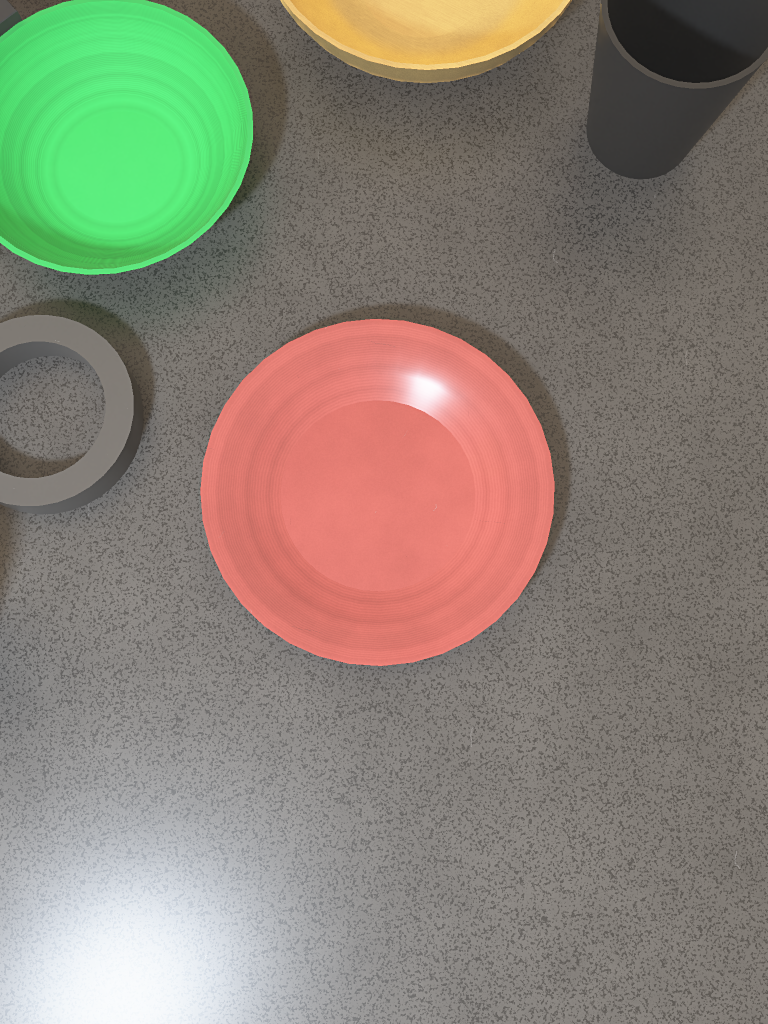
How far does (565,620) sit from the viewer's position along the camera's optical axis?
581 millimetres

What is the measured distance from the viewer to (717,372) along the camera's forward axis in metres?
0.606

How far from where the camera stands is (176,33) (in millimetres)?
609

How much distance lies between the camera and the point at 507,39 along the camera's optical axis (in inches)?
24.62

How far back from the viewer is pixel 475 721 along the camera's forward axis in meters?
0.572

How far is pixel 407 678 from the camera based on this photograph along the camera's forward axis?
0.576m

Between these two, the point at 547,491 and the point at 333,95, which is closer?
the point at 547,491

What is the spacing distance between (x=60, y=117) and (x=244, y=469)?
241mm

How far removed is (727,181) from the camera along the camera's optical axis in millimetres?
627

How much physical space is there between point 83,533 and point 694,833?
362 millimetres

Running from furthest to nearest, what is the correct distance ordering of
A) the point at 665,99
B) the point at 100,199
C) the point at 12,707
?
the point at 100,199 → the point at 12,707 → the point at 665,99

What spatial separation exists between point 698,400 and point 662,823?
230 mm

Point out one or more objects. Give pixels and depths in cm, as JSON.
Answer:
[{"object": "plate", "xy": [377, 492], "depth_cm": 59.0}]

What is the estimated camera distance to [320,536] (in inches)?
23.07

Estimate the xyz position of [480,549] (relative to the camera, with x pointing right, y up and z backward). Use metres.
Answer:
(0.052, -0.020, -0.580)

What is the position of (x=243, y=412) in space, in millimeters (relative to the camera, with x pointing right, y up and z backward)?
(-76, 54, -583)

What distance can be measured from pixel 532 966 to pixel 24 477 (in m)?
0.374

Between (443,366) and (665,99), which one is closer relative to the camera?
(665,99)
